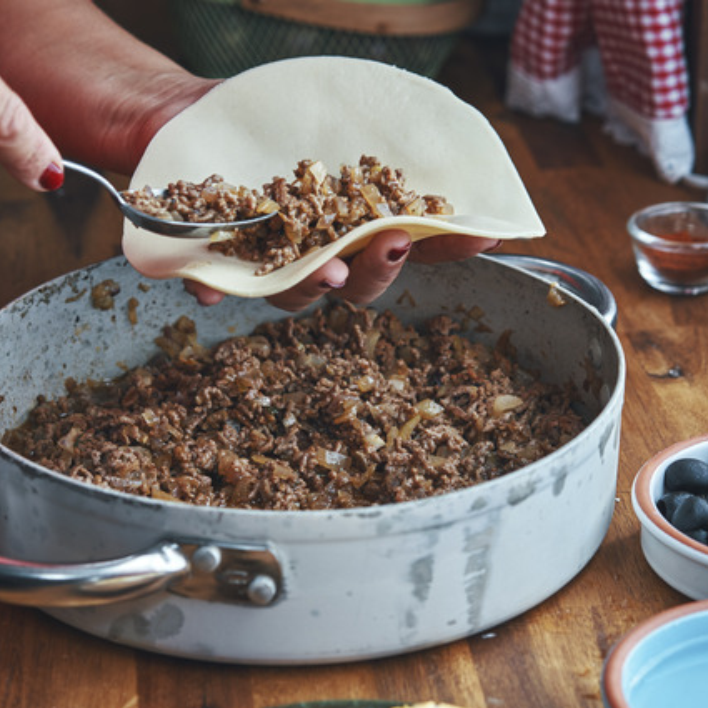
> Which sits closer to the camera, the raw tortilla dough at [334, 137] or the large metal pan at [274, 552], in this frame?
the large metal pan
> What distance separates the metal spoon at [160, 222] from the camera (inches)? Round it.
about 33 in
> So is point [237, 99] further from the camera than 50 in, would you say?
no
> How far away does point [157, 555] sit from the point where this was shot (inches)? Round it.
about 28 in
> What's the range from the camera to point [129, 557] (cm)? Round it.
about 71 cm
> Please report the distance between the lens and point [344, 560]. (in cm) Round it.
about 72 cm
